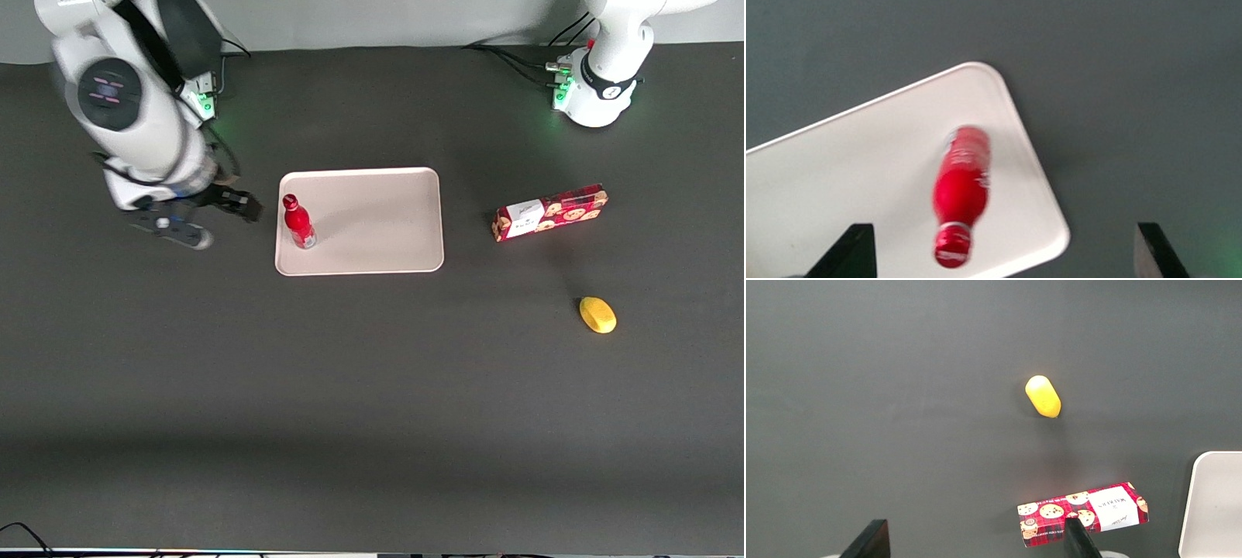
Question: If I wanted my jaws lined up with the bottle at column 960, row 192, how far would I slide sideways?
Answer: 4.3 centimetres to the left

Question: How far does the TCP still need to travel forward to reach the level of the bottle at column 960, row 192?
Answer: 17.6 centimetres

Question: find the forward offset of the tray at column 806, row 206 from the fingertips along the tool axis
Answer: 31.2 centimetres

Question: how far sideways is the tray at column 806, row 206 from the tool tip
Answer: 23.6 centimetres to the left

